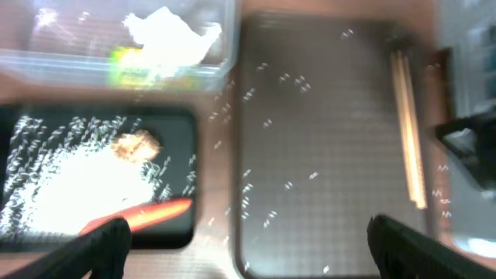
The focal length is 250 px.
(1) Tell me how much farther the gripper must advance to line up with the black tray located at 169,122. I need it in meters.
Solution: Around 0.271m to go.
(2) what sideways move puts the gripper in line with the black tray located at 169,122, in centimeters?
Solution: Approximately 11.8cm to the left.
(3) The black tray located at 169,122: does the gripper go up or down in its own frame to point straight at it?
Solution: The gripper should go down.
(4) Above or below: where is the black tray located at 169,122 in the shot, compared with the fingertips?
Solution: The black tray located at 169,122 appears above the fingertips in the shot.
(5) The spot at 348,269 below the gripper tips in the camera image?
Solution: Yes.
